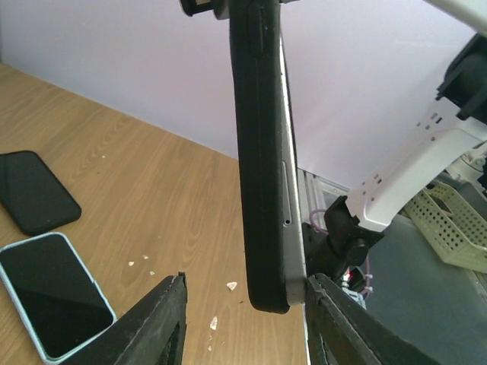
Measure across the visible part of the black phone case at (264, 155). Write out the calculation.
Actual span: about 1.1 cm
Edges: (239, 157), (280, 155)
Span in pixels = sqrt((280 - 239)^2 + (157 - 155)^2) = 41 px
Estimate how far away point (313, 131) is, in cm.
71.9
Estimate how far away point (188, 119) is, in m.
0.71
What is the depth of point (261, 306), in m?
0.09
